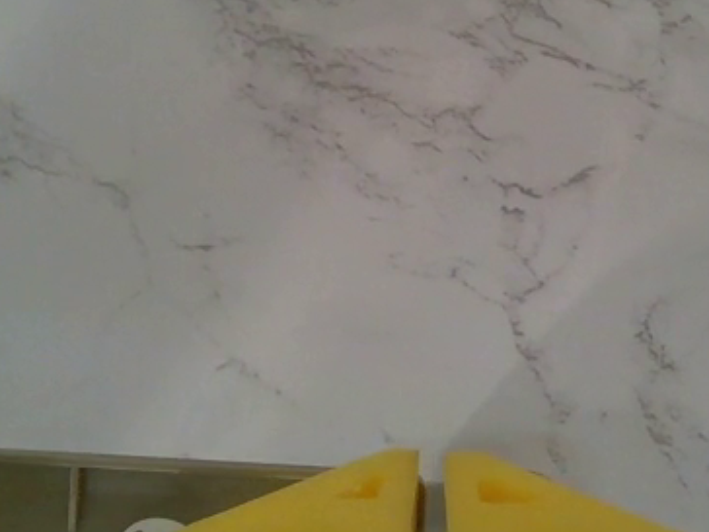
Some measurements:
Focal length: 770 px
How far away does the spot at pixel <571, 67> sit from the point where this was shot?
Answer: 21.8cm.
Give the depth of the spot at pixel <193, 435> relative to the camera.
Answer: 25.2cm.
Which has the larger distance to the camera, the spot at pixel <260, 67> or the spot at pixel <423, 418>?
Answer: The spot at pixel <260, 67>.
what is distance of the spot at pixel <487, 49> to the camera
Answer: 22.9cm.
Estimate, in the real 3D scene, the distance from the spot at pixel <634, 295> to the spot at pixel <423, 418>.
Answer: 6.9cm.
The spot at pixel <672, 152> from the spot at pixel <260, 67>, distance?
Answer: 13.7cm.
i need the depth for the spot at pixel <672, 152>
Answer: 20.4cm.
